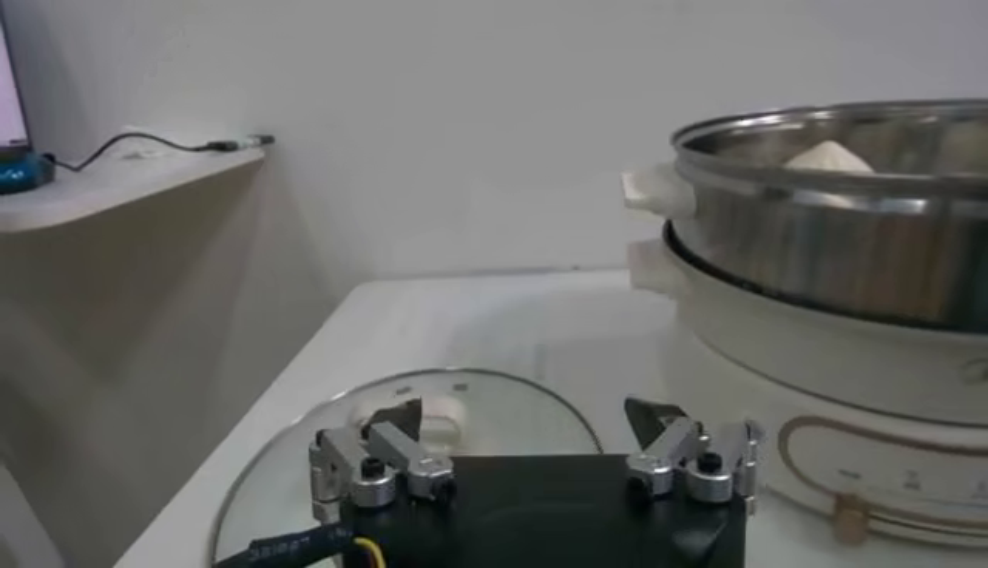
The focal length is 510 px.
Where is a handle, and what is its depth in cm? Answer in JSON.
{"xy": [659, 193], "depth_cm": 33.9}
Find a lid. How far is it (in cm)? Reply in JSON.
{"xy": [491, 412], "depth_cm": 44.4}
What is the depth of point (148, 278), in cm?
78.6
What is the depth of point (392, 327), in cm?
62.0
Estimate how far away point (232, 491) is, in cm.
39.0
